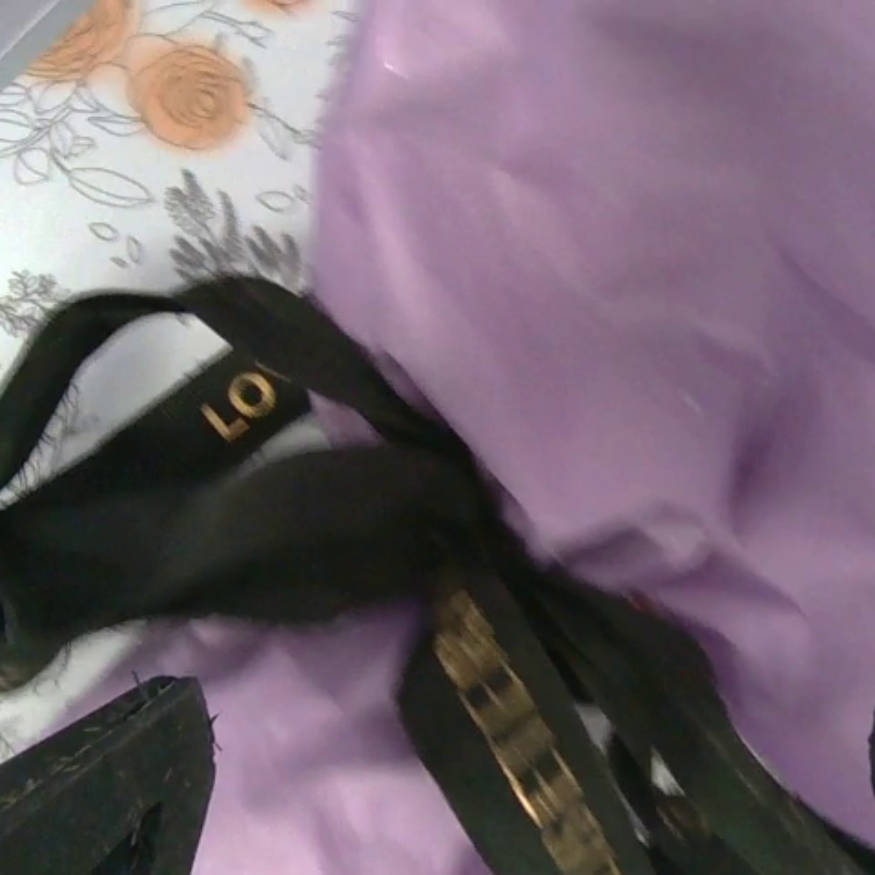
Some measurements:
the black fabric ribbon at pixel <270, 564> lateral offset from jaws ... 4.4 cm to the left
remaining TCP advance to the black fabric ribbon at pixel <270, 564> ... 3.4 cm
